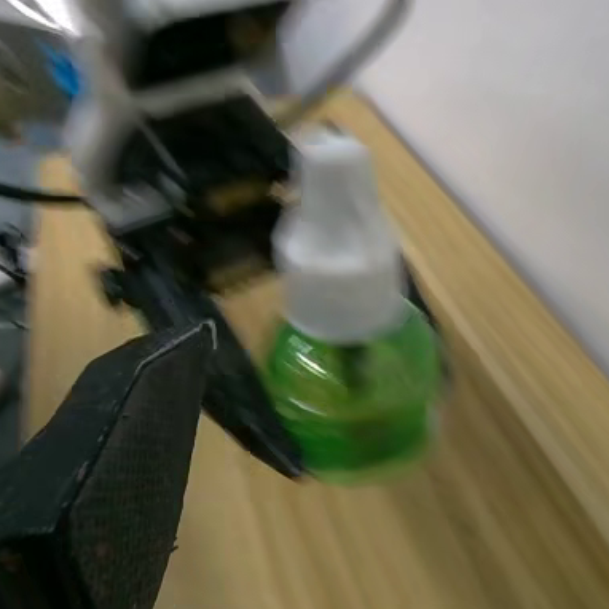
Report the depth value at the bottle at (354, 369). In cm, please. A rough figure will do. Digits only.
14
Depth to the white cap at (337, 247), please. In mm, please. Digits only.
133
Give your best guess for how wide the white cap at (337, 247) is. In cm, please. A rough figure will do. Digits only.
3
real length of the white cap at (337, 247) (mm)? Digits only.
48
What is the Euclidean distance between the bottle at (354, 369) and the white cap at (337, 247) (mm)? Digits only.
30
